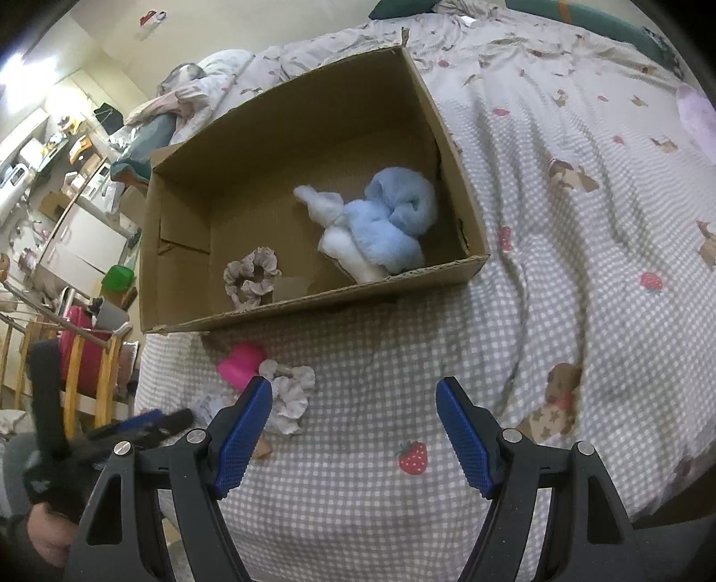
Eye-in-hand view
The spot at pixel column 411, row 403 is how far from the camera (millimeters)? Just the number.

180

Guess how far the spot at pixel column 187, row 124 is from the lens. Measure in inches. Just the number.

19.2

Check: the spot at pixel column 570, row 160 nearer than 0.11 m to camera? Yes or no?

No

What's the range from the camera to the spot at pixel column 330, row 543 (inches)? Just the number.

5.8

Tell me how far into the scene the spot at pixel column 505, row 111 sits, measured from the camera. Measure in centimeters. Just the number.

24.4

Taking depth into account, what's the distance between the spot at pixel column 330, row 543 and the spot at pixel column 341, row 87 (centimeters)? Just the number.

36.5

